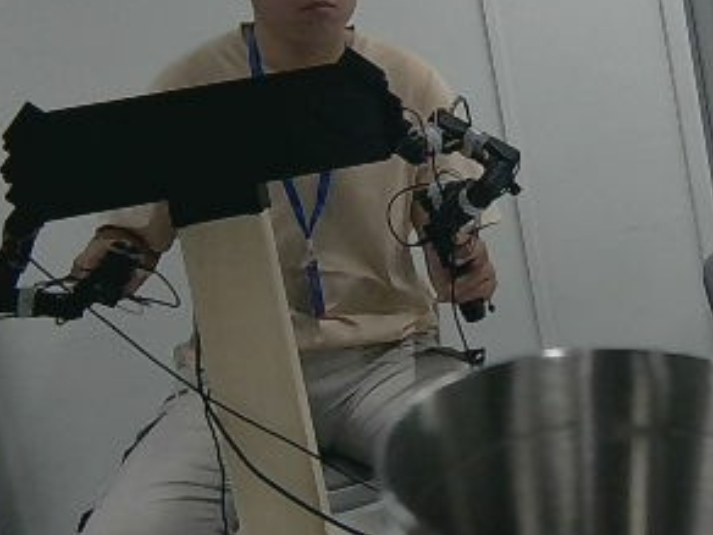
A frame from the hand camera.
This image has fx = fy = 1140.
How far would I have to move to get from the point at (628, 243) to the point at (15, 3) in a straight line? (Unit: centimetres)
147.0 centimetres
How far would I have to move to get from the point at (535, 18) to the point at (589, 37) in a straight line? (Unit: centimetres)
13.7 centimetres
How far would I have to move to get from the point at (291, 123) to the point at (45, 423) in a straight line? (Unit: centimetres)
156.3 centimetres
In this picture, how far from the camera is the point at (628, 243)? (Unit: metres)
2.669 metres
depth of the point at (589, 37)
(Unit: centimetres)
260.4 centimetres
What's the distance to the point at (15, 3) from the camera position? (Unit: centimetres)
253.1 centimetres
